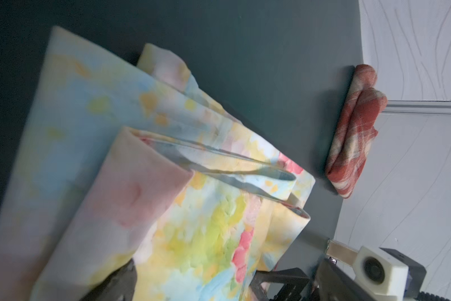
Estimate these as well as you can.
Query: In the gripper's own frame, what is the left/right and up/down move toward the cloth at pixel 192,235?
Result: left: 1.9 centimeters, up: 0.4 centimeters
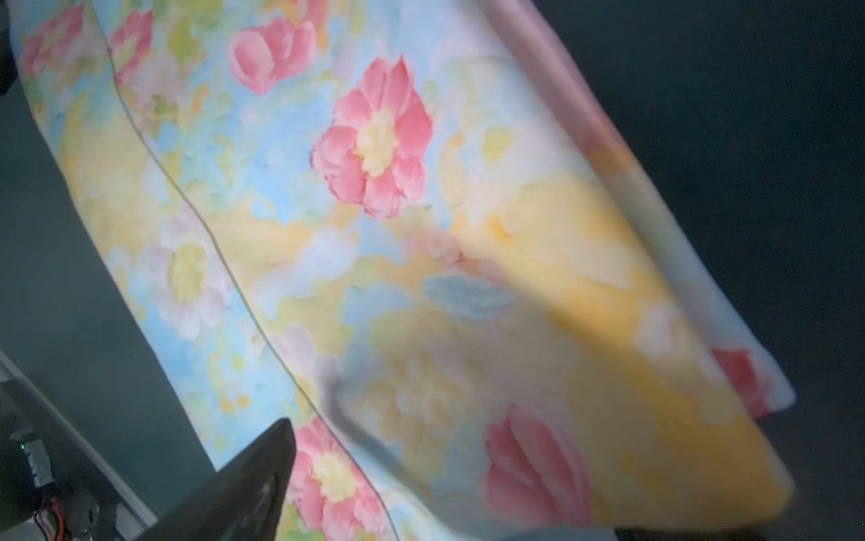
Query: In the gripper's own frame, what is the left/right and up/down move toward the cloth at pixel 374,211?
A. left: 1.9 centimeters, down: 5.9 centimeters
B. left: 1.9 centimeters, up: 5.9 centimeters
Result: B
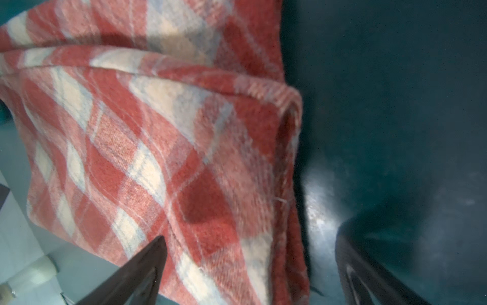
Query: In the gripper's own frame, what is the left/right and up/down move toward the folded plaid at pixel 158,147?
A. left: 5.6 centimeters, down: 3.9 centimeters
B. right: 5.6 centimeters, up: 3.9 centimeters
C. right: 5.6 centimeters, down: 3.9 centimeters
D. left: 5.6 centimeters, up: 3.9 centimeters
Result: D
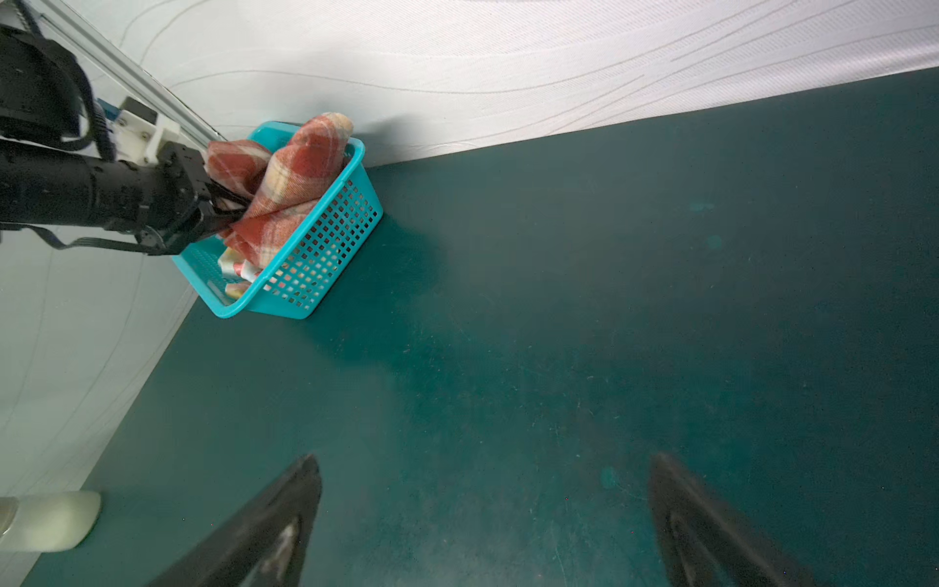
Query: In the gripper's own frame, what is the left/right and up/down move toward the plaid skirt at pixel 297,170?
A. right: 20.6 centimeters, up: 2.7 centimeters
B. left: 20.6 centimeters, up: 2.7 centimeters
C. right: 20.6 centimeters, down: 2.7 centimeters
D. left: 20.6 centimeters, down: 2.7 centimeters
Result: B
